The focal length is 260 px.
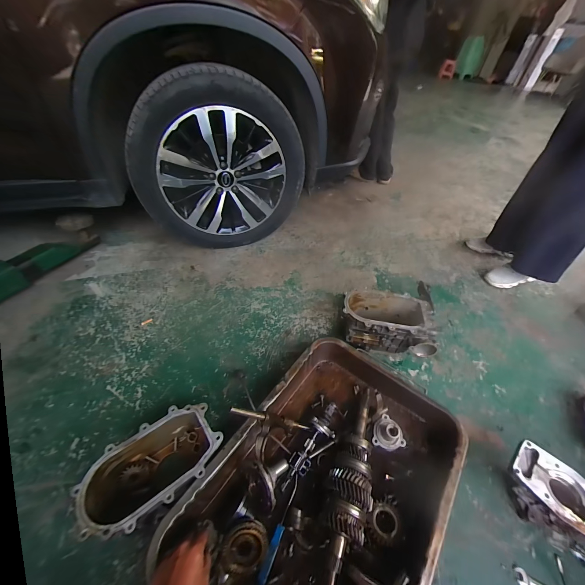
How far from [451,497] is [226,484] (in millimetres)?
472

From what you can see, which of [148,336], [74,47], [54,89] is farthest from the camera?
[74,47]

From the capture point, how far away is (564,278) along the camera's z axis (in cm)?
115.1

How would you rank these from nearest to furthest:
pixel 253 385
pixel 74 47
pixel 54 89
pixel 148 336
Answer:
pixel 253 385 → pixel 148 336 → pixel 54 89 → pixel 74 47

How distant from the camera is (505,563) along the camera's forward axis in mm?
538

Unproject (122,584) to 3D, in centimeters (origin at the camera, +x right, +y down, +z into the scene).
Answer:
(-32.3, 55.3, 49.1)

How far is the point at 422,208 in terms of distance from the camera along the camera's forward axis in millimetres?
1546

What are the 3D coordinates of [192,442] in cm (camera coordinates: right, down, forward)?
(-24.8, 37.3, 64.5)

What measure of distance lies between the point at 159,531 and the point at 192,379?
1.186 feet

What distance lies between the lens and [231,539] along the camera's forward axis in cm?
52.5

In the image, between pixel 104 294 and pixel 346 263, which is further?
pixel 346 263

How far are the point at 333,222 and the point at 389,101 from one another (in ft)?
2.464

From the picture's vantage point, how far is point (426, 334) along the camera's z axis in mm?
773

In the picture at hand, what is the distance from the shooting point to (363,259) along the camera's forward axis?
1.231 metres

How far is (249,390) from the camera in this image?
76.7 centimetres

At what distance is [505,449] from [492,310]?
545mm

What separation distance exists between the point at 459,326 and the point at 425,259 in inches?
15.18

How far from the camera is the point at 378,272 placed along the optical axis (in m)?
1.173

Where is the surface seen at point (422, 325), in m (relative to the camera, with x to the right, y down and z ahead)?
(0.391, 0.098, 0.776)

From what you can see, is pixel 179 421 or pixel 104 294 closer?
pixel 179 421

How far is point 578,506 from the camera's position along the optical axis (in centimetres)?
53.8

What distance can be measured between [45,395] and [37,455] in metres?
0.137

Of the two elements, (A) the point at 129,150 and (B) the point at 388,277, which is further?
(B) the point at 388,277
